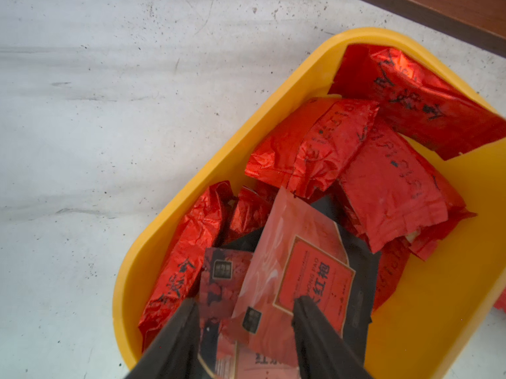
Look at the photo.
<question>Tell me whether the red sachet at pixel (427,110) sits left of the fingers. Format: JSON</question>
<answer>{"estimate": false}</answer>
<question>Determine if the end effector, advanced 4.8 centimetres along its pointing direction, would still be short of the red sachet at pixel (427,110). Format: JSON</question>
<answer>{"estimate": true}</answer>
